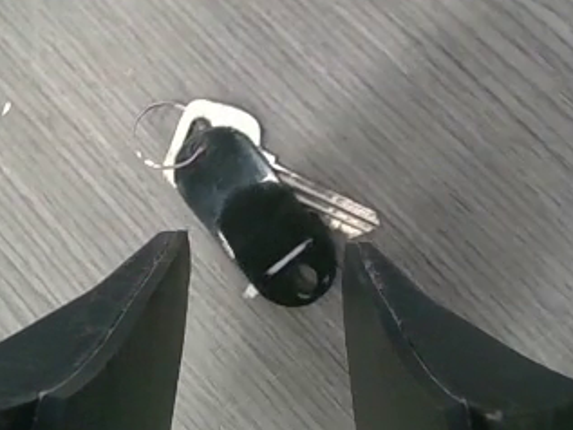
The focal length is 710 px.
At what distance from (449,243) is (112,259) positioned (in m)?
0.082

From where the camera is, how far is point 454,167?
158 mm

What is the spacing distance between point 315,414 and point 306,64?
0.083 meters

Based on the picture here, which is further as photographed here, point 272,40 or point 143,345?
point 272,40

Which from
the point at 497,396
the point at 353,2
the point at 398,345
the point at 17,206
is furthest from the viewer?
the point at 17,206

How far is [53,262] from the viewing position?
0.183 m

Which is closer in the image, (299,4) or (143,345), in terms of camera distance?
(143,345)

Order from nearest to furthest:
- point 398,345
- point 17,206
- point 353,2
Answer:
point 398,345 → point 353,2 → point 17,206

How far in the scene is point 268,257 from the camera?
167 millimetres

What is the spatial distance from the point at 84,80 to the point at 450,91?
0.295 feet

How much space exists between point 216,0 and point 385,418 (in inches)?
4.29

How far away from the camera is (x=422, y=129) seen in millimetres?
159

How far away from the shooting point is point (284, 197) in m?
0.165

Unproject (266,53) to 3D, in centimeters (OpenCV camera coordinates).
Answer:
(-0.5, -3.8, 16.5)

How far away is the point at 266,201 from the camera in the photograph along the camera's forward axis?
0.543 feet

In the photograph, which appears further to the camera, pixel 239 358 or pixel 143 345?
pixel 239 358

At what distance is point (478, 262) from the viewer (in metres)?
0.159

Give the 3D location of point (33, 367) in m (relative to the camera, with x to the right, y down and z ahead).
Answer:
(-0.029, 0.017, 0.081)

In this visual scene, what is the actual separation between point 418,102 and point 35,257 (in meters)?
0.105

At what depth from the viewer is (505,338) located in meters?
0.160

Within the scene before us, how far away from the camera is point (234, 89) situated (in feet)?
0.549

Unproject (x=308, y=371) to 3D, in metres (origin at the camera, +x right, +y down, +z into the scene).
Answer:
(0.005, 0.037, 0.170)
